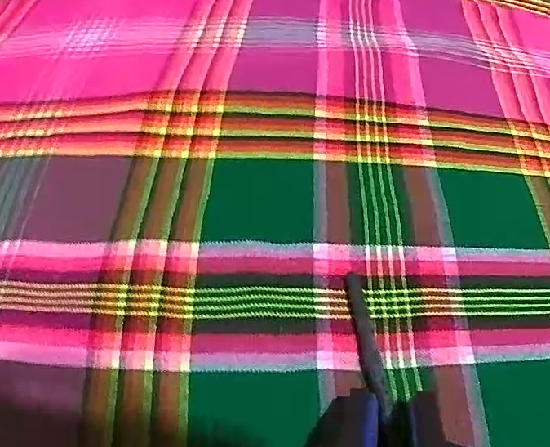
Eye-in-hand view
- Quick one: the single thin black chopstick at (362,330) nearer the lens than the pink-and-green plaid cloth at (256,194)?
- yes
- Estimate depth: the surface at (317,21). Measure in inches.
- Depth: 9.0 in.
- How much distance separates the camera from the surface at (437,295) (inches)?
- It's roughly 5.6 in from the lens.
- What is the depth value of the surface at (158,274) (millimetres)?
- It's 144 mm away.
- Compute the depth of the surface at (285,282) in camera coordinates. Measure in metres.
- 0.144 m from the camera.
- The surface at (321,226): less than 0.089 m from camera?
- no
